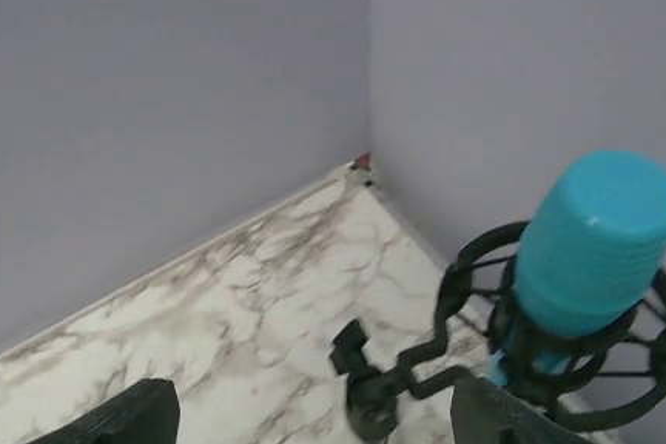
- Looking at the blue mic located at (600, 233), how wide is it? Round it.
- 4 cm
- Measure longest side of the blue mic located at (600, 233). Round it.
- 7 cm
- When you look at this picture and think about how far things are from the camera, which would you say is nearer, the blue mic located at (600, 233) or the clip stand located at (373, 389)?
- The blue mic
